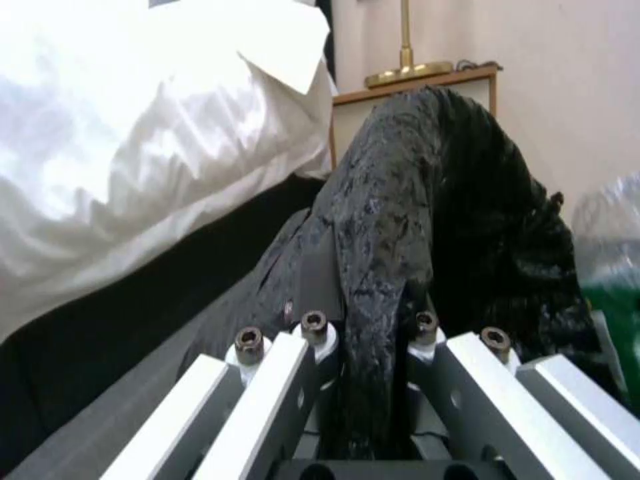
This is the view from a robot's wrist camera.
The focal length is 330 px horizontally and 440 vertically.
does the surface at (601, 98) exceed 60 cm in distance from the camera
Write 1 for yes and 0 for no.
1
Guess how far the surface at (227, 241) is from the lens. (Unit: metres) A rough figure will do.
0.61 m
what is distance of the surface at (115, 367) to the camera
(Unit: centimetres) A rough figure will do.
42 cm
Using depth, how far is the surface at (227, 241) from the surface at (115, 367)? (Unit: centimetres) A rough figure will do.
24 cm
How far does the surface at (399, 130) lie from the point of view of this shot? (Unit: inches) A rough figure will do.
5 in
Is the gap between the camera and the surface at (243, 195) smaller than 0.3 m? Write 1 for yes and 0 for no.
0
